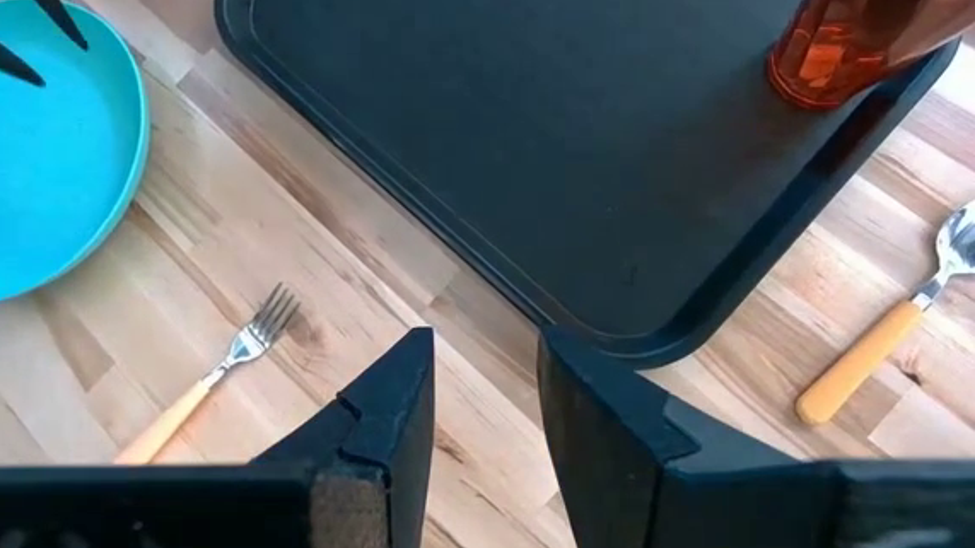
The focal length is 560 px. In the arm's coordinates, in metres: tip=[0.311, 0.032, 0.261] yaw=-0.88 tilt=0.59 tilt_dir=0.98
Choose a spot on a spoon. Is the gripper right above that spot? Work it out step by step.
Spoon: pixel (893, 328)
Where the gripper would land: (533, 361)
Offset right in the picture ≈ 0.222 m
Offset up in the picture ≈ 0.019 m
Picture right, in the arm's axes = (cos(yaw), sin(yaw)) = (cos(-0.88), sin(-0.88)) = (0.637, -0.771)
Picture up, in the arm's axes = (-sin(yaw), cos(yaw)) = (0.771, 0.637)
Move = offset right × picture right + offset up × picture up = 0.222 × (0.637, -0.771) + 0.019 × (0.771, 0.637) = (0.156, -0.159) m
Goal = tip + move = (0.311, 0.032) + (0.156, -0.159) = (0.467, -0.127) m
Length of the move = √(0.156² + (-0.159)²) = 0.223 m
Lined up (within 0.02 m)? 0.223 ≥ 0.02, so no
